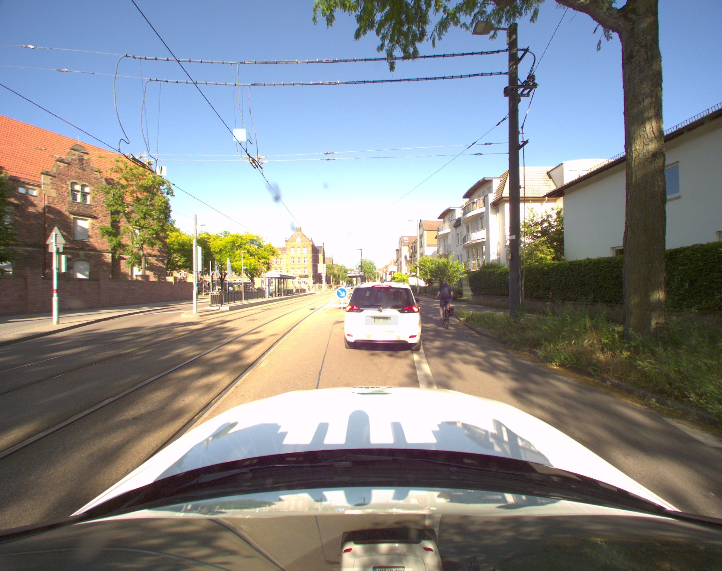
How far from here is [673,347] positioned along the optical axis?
4.24 meters

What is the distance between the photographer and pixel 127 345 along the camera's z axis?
7642mm

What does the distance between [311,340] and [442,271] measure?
23.1 m

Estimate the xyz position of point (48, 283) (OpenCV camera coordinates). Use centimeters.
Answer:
(-1925, -4, 1638)

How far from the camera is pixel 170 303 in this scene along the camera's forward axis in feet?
87.1

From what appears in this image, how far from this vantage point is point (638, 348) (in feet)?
14.4

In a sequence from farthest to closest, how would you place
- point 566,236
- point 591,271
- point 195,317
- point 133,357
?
point 566,236 > point 195,317 > point 591,271 > point 133,357

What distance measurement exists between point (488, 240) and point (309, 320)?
64.6ft

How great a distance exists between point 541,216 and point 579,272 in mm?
12759

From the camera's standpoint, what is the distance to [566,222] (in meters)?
16.8

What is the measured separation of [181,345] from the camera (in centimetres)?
723

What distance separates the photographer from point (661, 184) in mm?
4459

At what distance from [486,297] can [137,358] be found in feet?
55.2

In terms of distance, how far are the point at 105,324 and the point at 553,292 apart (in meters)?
19.5

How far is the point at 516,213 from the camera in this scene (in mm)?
8608

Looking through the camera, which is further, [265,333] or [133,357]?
[265,333]

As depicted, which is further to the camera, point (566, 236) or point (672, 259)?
point (566, 236)

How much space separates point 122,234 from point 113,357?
113 feet

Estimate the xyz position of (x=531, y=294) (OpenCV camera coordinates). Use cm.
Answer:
(781, 47, 1273)

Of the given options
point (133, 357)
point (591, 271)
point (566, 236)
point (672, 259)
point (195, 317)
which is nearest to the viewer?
point (133, 357)

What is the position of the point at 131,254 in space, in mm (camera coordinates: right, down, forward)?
(-27267, -3350, 31435)

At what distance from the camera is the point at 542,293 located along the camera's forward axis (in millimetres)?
11841

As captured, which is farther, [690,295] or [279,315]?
[279,315]
